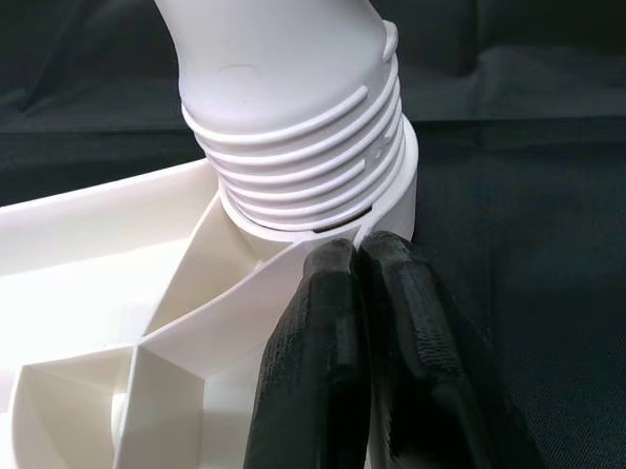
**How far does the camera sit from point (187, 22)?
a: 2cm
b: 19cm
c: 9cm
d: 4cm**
c

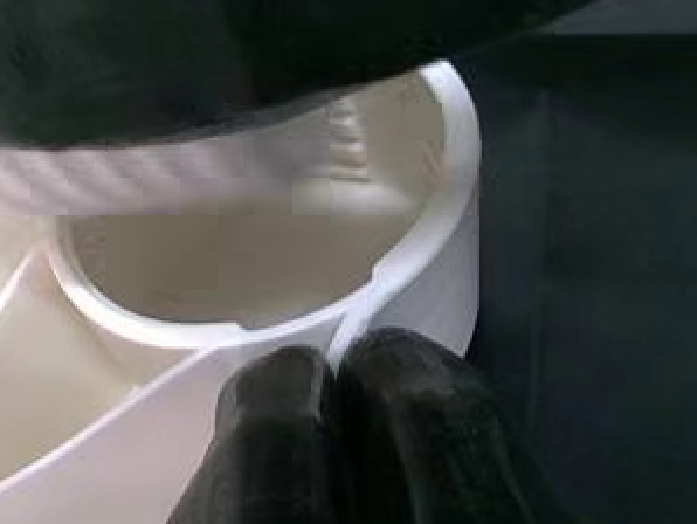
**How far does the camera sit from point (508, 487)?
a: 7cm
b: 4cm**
a

